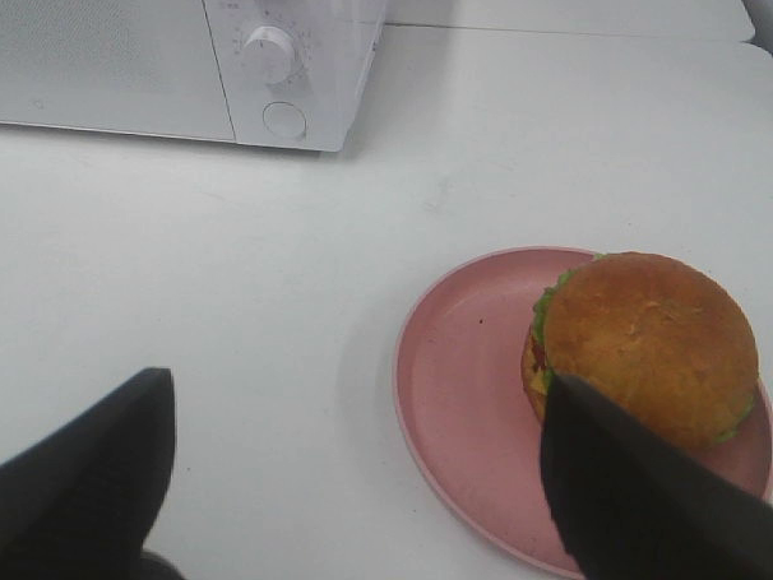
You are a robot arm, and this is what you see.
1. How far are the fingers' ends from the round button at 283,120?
around 16.6 inches
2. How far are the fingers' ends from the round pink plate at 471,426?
around 10.7 inches
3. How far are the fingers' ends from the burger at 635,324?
around 9.1 inches
